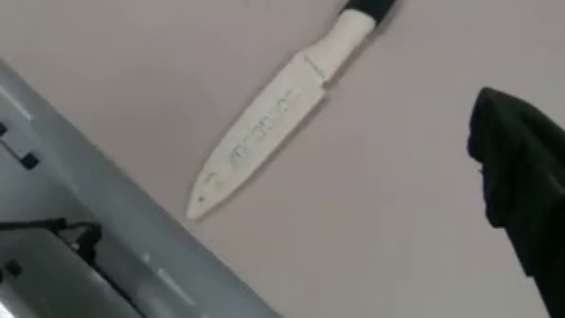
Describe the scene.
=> A knife with a pale blade lies on a plain, light pinkish-grey surface, its tip pointing down and to the left. A grey piece of equipment with black parts fills the lower left corner. A dark black shape reaches in from the right edge.
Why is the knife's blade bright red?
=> It isn't red; it's whitish.
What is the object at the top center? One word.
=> Knife
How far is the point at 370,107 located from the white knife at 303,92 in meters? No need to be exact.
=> Roughly 0.03 m.
